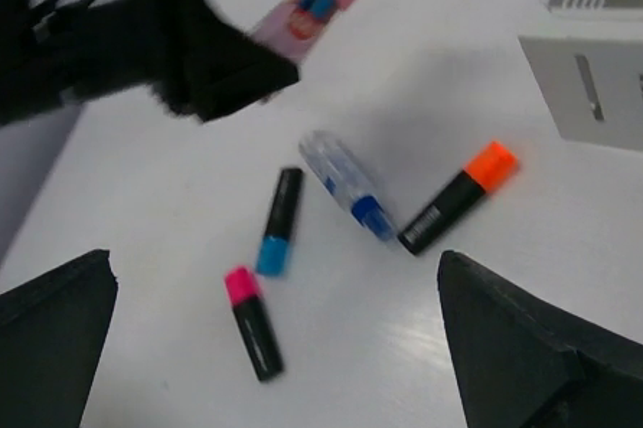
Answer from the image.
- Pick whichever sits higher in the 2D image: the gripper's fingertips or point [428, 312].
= the gripper's fingertips
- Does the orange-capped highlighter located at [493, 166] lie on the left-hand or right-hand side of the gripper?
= right
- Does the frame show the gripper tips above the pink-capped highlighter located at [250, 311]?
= yes
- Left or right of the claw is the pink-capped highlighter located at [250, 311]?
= left
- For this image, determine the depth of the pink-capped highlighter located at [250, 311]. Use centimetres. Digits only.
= 48.8
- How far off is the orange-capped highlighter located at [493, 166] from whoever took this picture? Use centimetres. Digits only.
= 41.8
